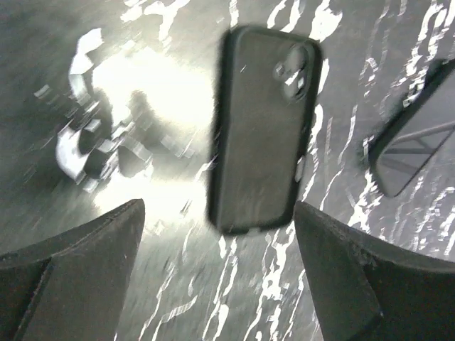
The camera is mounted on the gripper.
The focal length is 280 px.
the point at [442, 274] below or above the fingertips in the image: below
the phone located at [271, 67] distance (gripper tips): 4.2 inches
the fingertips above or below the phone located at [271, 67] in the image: below
